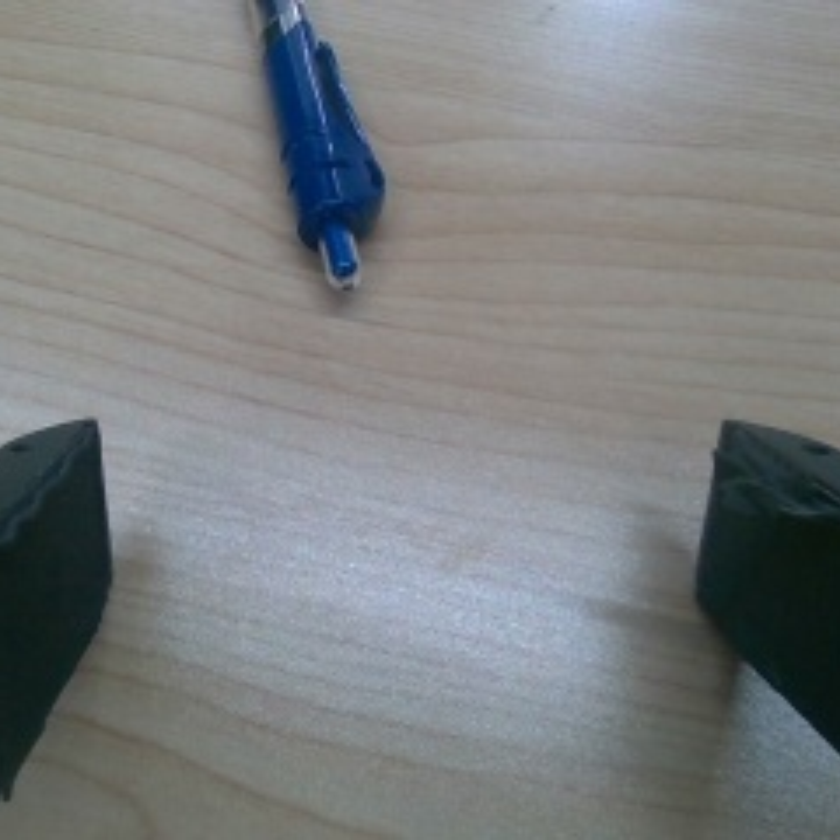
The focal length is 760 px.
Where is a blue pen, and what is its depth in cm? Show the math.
Location: (337, 180)
Edge pixels: (280, 150), (362, 132)
Span in pixels = sqrt((362 - 280)^2 + (150 - 132)^2) = 84 px
Real span: about 1.5 cm
Distance from the camera = focal length * real span / span in pixels = 760 * 1.5 / 84 = 13.6 cm
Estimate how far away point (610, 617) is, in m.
0.101
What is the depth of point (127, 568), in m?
0.105
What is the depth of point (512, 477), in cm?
11.0
